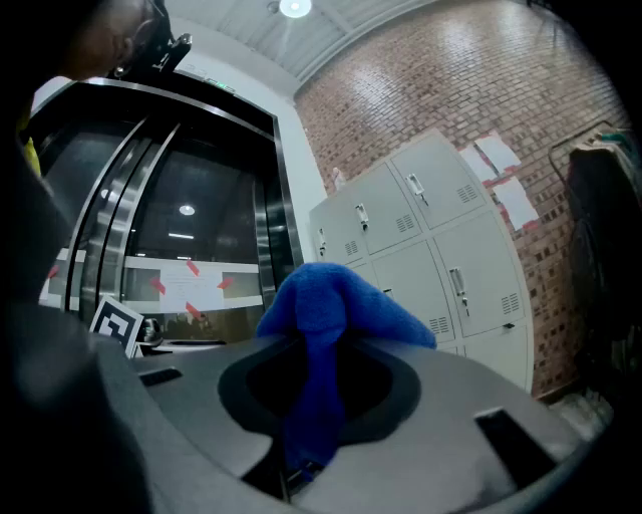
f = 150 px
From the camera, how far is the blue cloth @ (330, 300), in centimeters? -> 9cm
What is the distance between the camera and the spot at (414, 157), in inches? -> 23in
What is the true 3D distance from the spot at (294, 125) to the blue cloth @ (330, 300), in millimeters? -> 2472mm
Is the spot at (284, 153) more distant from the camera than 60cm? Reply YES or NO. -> YES
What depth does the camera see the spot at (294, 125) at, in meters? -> 1.71m
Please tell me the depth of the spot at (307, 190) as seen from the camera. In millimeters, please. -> 1219mm
